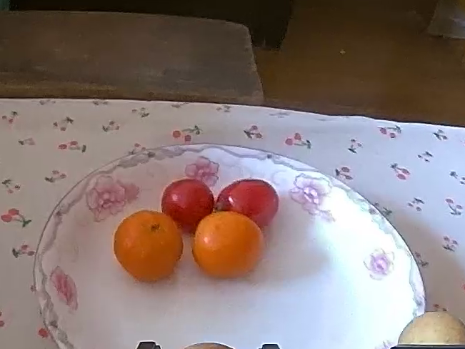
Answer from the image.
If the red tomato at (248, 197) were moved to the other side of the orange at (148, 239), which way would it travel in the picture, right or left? left
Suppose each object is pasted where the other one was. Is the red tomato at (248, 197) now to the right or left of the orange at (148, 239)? left
